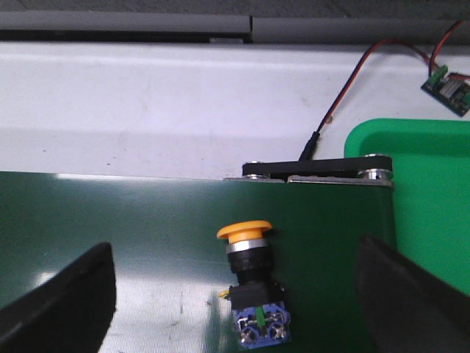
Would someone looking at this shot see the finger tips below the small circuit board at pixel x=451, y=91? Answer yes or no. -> yes
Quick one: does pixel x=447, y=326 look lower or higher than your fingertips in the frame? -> lower
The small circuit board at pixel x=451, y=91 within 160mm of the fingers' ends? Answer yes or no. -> no
